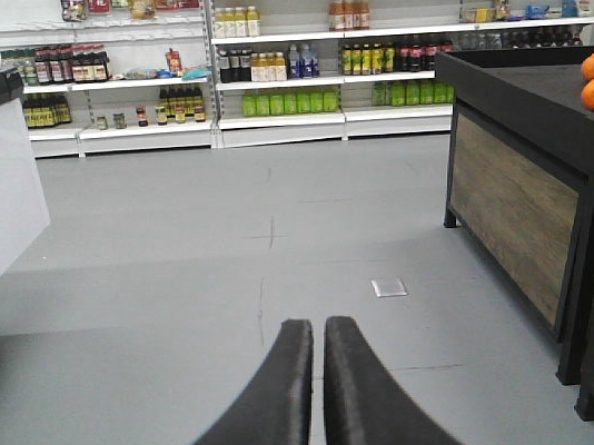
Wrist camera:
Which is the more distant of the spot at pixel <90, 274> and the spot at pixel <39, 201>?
spot at pixel <90, 274>
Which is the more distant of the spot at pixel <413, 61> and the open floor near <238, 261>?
spot at pixel <413, 61>
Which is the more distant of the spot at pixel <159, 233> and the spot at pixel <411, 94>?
spot at pixel <411, 94>
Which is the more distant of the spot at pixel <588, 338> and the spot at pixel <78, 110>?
spot at pixel <78, 110>
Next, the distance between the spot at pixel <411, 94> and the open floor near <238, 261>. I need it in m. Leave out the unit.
2.37
